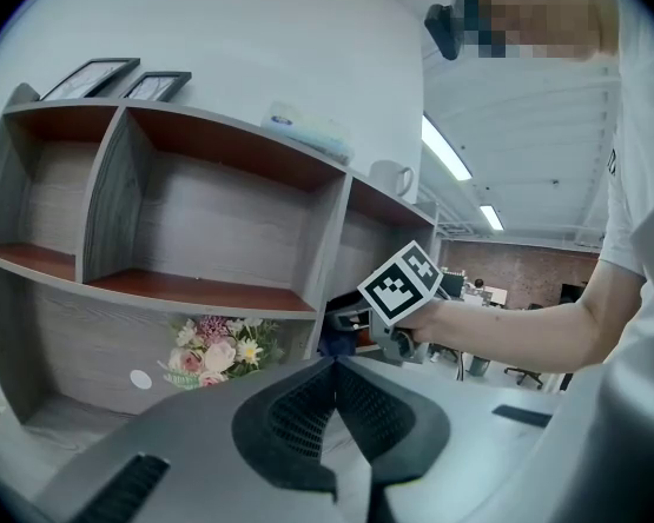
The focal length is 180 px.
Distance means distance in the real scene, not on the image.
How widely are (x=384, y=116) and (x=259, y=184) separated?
1.430 ft

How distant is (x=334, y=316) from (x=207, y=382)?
19.7 cm

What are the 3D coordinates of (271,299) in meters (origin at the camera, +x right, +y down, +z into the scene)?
(-0.084, 0.058, 0.261)

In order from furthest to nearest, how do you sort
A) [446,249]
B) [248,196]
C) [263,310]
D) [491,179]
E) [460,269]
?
1. [446,249]
2. [460,269]
3. [491,179]
4. [248,196]
5. [263,310]

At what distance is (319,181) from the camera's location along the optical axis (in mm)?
290

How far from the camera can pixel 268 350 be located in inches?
10.42

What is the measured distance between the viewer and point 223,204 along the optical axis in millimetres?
284

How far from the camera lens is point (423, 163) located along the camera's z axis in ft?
7.645

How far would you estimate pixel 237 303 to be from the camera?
21.3cm

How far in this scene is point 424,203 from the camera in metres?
0.400

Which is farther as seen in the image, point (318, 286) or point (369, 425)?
point (318, 286)

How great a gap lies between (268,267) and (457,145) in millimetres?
2726

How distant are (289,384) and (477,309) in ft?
0.819

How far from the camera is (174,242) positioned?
0.827 feet

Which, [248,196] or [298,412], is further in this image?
[248,196]

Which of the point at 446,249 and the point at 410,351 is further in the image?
the point at 446,249

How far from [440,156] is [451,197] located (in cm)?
190.5

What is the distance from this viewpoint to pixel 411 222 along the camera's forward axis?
0.386m

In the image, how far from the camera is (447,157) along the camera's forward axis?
152.0 centimetres

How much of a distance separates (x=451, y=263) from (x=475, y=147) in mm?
3732

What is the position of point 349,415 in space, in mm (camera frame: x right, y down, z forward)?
(12, 89, 83)

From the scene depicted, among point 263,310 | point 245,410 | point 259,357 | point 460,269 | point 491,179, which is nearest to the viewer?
point 245,410

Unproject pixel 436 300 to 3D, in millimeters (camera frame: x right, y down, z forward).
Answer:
(146, 53, 210)
